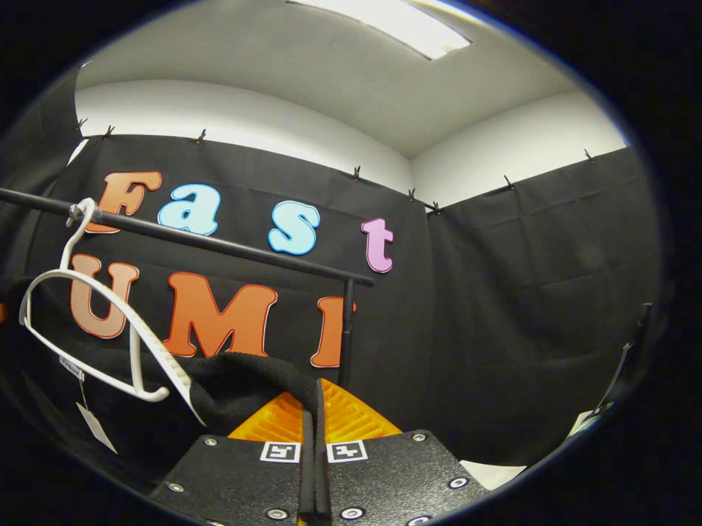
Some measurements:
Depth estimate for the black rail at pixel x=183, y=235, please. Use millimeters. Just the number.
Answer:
214
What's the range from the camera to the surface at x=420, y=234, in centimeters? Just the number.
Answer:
129.3
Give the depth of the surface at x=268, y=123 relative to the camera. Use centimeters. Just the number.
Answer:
150.2
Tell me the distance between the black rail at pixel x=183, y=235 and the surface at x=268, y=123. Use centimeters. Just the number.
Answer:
185.3
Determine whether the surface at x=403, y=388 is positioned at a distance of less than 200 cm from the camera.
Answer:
Yes.
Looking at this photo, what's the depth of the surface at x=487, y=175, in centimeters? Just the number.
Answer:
164.8
